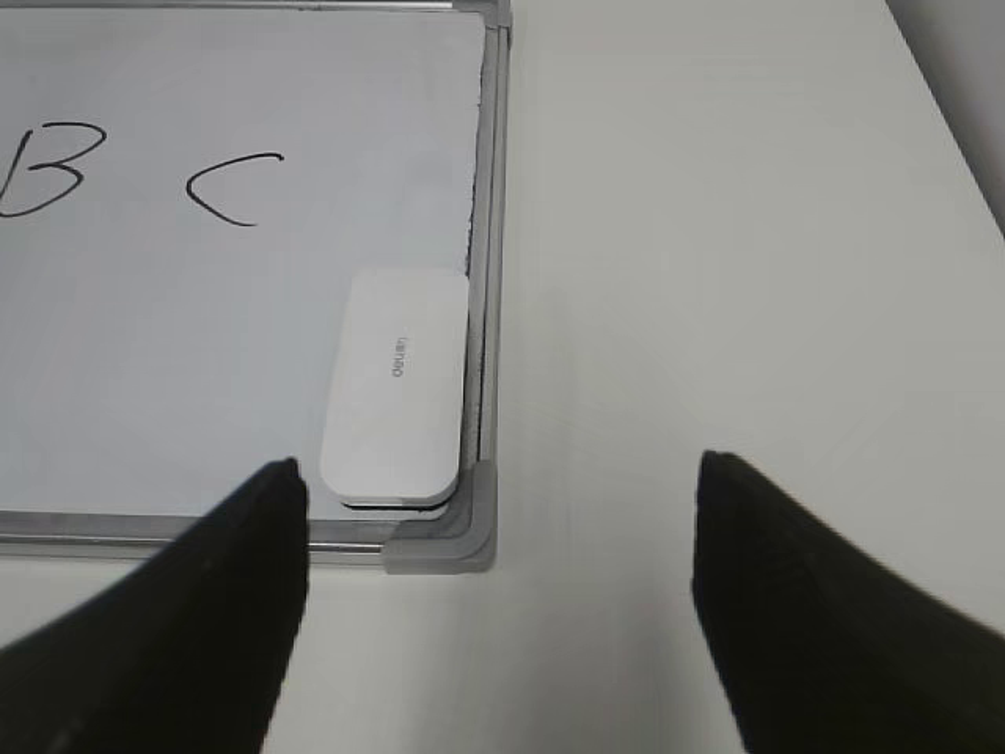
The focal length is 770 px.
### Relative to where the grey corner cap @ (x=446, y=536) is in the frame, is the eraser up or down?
Up.

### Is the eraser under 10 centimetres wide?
Yes.

